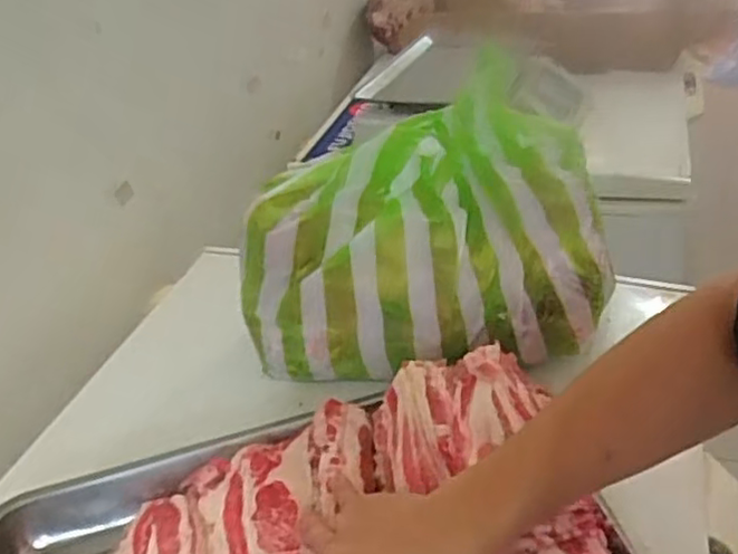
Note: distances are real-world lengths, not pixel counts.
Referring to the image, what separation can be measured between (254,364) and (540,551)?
1.351ft

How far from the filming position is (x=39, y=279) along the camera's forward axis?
910 mm

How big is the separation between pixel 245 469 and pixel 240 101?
0.77 m

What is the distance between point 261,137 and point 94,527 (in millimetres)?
787

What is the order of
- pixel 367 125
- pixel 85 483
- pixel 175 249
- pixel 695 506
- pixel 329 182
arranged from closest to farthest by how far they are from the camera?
1. pixel 695 506
2. pixel 85 483
3. pixel 329 182
4. pixel 175 249
5. pixel 367 125

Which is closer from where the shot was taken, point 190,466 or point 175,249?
point 190,466

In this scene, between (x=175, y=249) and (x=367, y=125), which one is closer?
(x=175, y=249)

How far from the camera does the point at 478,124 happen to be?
796 millimetres

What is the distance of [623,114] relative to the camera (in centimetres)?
129.2

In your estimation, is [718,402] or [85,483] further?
[85,483]

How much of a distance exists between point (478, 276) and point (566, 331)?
10.2cm

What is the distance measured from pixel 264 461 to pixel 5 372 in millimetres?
374

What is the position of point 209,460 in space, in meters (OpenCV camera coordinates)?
(-0.139, 0.161, 0.700)

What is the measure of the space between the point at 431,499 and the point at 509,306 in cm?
27.0

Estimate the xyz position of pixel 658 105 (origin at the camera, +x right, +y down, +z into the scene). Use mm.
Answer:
(516, -306, 1304)

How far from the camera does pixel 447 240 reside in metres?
0.74

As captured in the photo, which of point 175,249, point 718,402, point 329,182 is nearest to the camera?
point 718,402

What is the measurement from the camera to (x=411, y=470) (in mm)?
574

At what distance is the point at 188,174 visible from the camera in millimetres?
1190

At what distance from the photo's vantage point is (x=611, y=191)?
1.11 metres

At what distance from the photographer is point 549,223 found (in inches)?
29.75

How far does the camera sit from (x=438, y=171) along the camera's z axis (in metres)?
0.77

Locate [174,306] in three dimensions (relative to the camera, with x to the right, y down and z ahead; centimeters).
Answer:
(-23.3, 3.4, 95.3)
